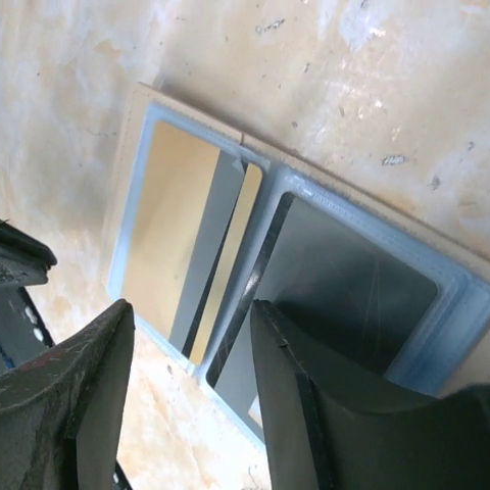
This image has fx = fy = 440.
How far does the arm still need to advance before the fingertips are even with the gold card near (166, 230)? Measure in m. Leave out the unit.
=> 0.041
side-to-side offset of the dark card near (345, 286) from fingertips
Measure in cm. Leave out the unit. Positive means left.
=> -4.5
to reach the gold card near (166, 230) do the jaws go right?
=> No.
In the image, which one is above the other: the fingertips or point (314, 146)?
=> Point (314, 146).
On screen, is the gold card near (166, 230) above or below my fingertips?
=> Above.
